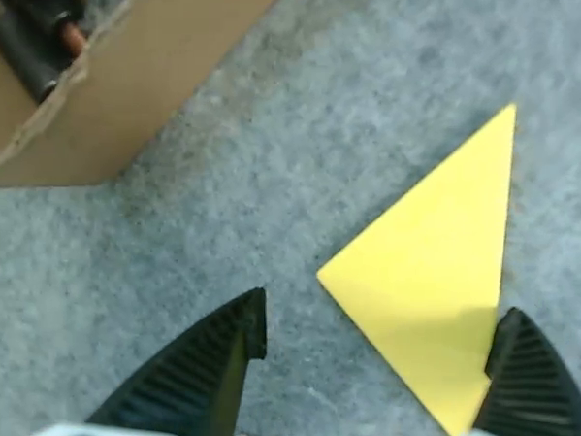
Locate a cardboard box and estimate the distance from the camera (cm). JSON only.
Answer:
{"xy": [142, 84], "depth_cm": 12.7}

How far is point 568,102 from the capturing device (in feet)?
0.368

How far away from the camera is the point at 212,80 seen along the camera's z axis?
0.485 feet

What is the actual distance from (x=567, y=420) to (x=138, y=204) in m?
0.141

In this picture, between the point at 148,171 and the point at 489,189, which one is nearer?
the point at 489,189

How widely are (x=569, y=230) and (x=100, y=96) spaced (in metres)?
0.129

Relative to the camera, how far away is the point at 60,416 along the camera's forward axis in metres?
0.182

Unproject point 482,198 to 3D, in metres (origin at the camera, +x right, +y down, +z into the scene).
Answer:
(0.052, -0.005, 0.118)

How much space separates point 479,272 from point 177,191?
102mm

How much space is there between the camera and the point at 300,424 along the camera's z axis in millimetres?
144

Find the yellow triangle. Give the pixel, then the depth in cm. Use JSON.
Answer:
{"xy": [436, 289], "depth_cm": 12.3}

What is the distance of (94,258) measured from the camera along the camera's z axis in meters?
0.170

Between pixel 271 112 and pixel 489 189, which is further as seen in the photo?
pixel 271 112

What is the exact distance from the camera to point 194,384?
88mm

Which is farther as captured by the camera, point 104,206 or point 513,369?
point 104,206

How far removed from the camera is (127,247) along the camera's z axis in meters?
0.164

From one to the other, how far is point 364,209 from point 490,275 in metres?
0.039

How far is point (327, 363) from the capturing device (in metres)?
0.140

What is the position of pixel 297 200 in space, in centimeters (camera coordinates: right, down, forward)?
(0.2, -0.6, 14.0)
